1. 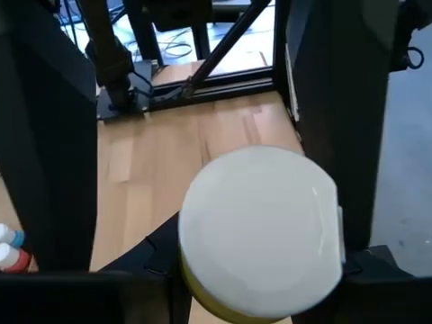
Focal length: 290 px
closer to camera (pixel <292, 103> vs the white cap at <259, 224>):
the white cap at <259, 224>
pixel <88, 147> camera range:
78 mm
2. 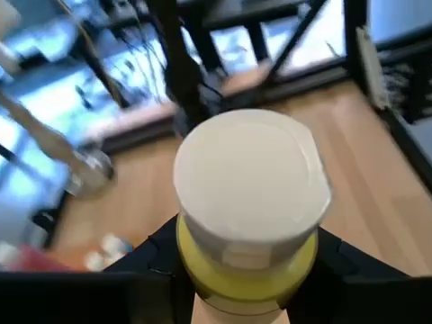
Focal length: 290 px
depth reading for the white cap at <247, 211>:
49 mm
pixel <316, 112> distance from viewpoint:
615 mm
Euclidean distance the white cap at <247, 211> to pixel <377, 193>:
483 mm
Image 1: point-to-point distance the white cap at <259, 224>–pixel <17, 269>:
452 mm
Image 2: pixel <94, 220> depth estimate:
639 mm
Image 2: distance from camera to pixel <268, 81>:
663 mm
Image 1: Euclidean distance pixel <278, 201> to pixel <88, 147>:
55 mm
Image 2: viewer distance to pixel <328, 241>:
75 mm
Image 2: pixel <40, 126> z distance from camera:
591 mm
